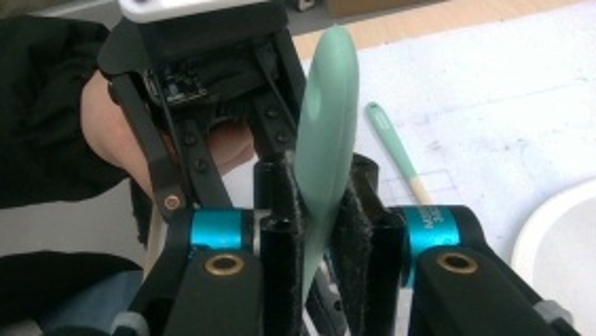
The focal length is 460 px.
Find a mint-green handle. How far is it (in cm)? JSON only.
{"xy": [328, 125], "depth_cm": 8.4}
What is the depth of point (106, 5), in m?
2.513
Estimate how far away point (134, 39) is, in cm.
16.4
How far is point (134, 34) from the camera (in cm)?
16.4
